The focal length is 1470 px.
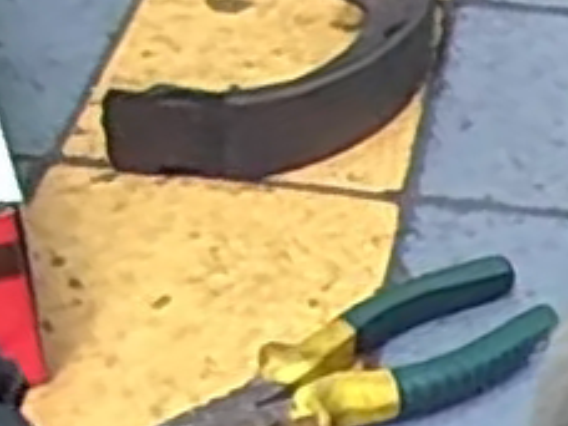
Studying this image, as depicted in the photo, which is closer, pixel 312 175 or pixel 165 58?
pixel 312 175

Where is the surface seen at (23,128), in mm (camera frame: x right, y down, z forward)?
(-109, -36, 637)

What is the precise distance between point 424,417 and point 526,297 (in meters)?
0.075

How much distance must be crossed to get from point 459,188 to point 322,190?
0.056m

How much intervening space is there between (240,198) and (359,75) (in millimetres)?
70

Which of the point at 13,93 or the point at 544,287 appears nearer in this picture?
the point at 544,287

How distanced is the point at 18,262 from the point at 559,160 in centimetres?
24.3

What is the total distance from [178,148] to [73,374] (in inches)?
4.49

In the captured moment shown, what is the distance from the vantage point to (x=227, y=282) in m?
0.560

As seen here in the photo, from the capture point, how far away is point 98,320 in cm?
54.7

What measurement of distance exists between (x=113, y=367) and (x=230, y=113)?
0.119 meters

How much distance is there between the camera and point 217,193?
60.0 cm

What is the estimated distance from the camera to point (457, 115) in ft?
2.099

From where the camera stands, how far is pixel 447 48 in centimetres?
67.5

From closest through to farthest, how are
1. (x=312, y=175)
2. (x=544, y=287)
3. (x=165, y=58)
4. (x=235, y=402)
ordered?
(x=235, y=402), (x=544, y=287), (x=312, y=175), (x=165, y=58)

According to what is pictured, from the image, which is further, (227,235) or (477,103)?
(477,103)

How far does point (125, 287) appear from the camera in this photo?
55.8 centimetres

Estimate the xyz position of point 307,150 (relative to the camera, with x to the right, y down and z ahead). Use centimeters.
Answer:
(1.0, -2.6, 61.2)

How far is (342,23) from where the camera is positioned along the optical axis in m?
0.695

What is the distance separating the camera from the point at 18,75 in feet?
2.200

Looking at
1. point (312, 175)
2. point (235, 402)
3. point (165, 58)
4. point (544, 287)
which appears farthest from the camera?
point (165, 58)

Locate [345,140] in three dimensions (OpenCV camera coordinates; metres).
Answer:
(0.026, -0.031, 0.621)

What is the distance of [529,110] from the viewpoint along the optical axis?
2.103 feet
